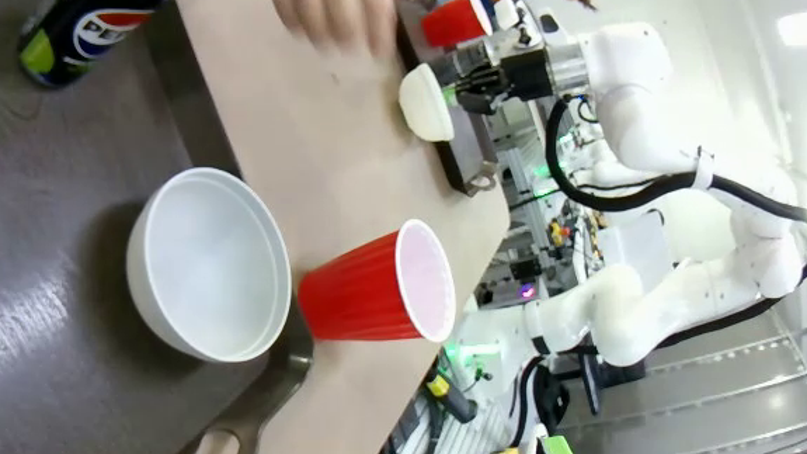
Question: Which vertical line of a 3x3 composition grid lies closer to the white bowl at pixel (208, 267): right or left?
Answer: left

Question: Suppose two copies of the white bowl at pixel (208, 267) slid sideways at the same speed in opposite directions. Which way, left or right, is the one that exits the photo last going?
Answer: right

